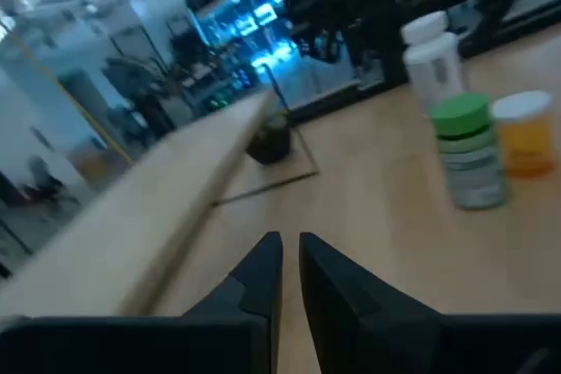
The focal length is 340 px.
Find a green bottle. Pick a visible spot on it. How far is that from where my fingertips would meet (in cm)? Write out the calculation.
Where the fingertips would meet: at (290, 249), depth ≈ 11.0 cm
Green bottle: at (465, 151), depth ≈ 27.4 cm
Ahead = object depth - fingertip depth = 27.4 - 11.0 = 16.4 cm
Right of the fingertips ≈ 15.9 cm
Down from the fingertips ≈ -5.1 cm
Total distance = sqrt(ahead^2 + right^2 + down^2) = sqrt(16.4^2 + 15.9^2 + (-5.1)^2) = 23.4 cm
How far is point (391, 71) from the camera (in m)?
0.652
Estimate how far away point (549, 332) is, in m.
0.035
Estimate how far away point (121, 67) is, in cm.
420.7
